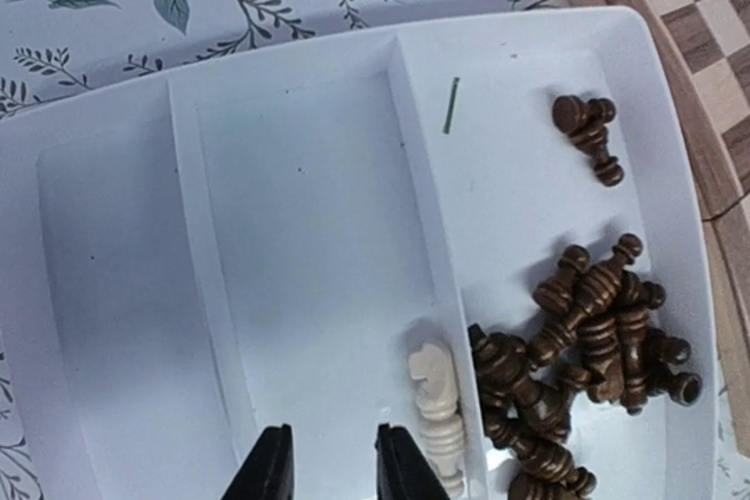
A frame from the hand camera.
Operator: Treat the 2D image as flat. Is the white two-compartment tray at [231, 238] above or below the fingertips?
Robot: above
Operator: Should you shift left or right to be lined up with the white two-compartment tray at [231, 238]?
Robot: left
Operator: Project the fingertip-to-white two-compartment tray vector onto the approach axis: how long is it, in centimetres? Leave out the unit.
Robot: 9.1
